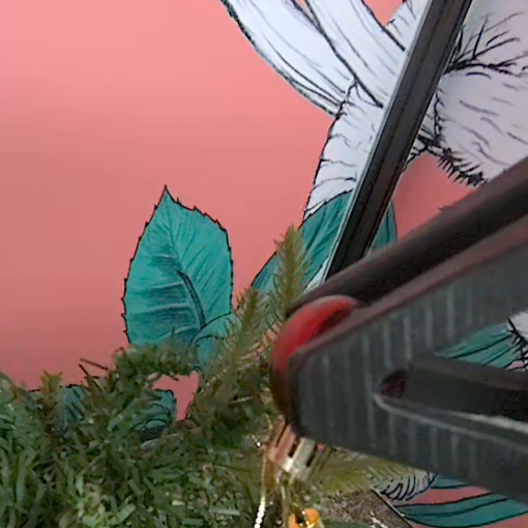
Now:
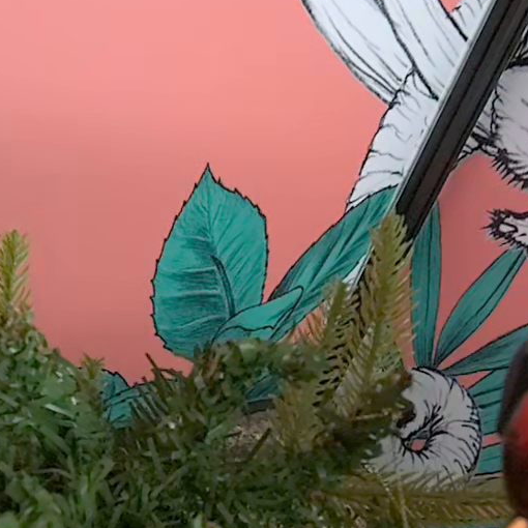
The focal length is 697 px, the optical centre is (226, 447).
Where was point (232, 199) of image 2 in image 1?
[192, 216]
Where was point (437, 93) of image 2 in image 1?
[381, 101]
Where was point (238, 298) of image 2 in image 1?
[207, 309]
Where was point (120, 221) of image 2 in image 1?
[86, 245]
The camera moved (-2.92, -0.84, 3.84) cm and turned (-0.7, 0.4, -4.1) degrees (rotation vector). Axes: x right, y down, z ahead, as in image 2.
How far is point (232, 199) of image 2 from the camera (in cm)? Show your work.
Match in image 1: (192, 216)
Lens distortion: small, but non-square pixels can throw off triangulation
Depth ≈ 67.4 cm
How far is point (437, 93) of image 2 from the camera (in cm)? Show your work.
Match in image 1: (381, 101)
Lens distortion: small, but non-square pixels can throw off triangulation
Depth ≈ 74.4 cm
